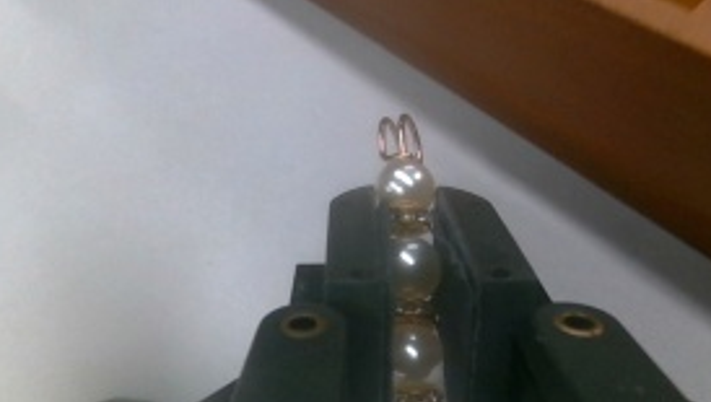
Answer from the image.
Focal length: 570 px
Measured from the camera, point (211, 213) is 5.9 inches away.
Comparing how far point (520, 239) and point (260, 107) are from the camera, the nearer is point (520, 239).
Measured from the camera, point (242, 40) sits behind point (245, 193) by 1.3 inches.
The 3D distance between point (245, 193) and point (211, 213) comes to 0.4 inches.
